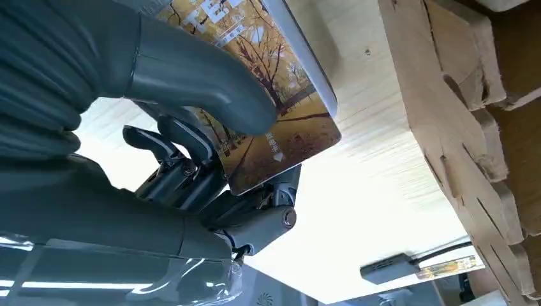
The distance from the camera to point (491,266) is 0.15 meters.
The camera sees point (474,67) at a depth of 0.08 meters.
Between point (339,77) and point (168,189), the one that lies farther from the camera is point (339,77).
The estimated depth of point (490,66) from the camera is 0.07 meters.
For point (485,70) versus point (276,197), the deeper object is point (276,197).
